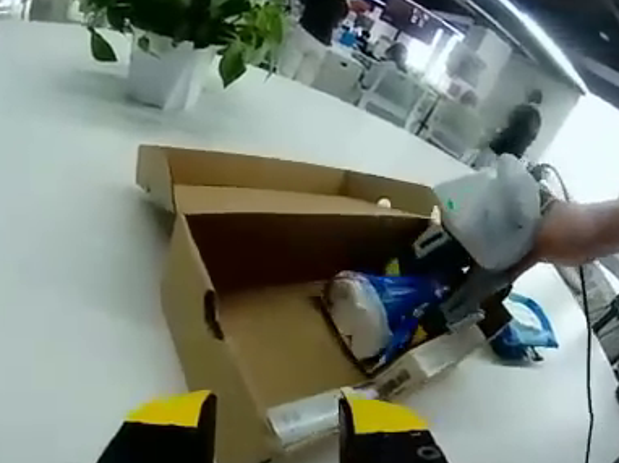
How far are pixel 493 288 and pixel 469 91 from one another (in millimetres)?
3397

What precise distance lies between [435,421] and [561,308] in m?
0.63

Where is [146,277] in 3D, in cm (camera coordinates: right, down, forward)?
(-13.5, 3.9, 26.0)

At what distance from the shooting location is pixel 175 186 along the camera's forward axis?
32.3 centimetres

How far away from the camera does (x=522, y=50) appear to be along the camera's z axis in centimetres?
424.1

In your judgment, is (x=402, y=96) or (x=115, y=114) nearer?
(x=115, y=114)

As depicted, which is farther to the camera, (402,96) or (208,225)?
(402,96)

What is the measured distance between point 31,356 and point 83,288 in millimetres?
73

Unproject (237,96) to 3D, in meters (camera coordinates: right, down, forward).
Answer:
(-0.153, -0.298, 0.697)

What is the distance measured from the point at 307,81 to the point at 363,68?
1.797ft

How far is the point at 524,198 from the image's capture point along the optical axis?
0.20 meters

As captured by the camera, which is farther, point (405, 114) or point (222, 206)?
point (405, 114)

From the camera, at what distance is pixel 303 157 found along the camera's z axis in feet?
1.90

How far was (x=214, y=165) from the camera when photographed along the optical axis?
1.184 ft

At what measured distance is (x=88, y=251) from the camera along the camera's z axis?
0.25 metres

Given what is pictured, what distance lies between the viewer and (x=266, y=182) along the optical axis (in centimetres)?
40.9

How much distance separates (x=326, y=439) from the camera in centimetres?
21.9

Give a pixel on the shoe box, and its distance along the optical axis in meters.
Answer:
(279, 303), 0.301 meters
